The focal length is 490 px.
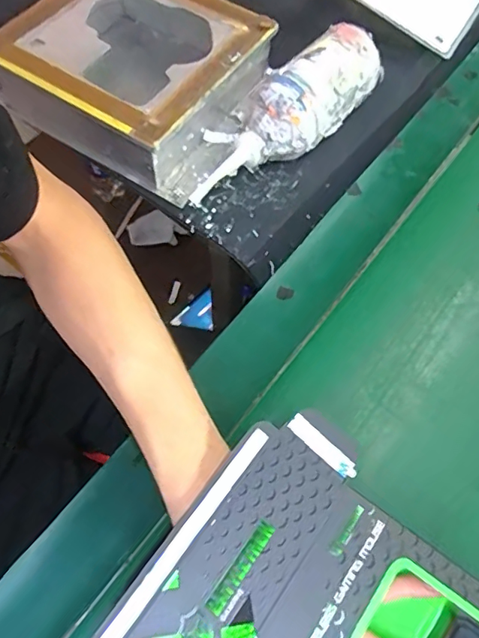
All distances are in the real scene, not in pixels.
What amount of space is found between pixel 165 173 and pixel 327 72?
0.171 metres

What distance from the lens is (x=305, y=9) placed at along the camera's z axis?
1.989 feet

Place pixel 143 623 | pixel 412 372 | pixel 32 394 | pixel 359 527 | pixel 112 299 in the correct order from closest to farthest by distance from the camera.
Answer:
pixel 143 623 < pixel 359 527 < pixel 112 299 < pixel 412 372 < pixel 32 394

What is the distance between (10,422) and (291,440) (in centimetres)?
31.4

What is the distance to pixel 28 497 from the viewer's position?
0.452 metres

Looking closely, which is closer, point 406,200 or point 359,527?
point 359,527

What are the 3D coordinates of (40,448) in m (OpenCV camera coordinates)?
(-0.199, 0.130, 0.480)

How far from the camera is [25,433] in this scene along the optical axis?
47.8cm

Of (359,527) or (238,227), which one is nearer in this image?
(359,527)

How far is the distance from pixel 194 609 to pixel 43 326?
358mm

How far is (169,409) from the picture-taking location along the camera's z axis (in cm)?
29.8

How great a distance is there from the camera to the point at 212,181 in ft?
1.523

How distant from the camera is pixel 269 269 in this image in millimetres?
445

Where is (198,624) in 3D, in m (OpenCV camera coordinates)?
(-0.022, 0.161, 0.251)

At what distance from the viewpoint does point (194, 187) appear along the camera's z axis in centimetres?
46.5

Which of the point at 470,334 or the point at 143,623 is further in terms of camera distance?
the point at 470,334

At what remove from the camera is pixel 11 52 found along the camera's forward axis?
438mm

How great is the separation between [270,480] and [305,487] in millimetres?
21

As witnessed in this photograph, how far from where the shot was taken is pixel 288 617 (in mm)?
256

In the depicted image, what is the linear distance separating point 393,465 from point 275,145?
0.937 feet

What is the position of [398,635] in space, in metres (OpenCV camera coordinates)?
(0.096, 0.193, 0.292)

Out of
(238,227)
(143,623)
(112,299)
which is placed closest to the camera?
(143,623)

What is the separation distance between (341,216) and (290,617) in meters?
0.312
